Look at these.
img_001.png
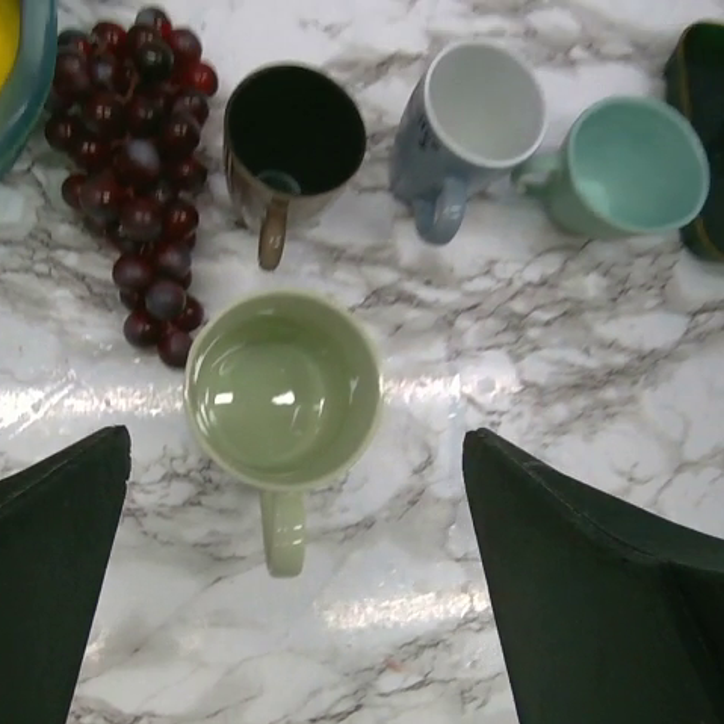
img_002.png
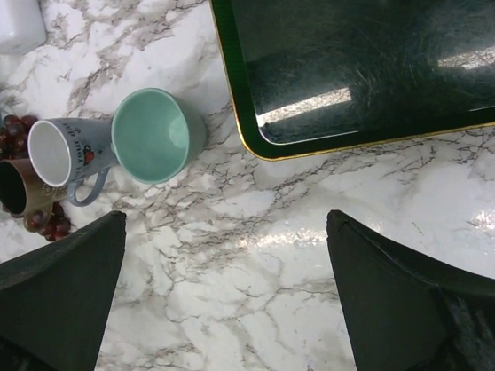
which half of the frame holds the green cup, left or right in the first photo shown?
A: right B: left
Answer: A
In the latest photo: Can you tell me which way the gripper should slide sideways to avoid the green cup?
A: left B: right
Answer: B
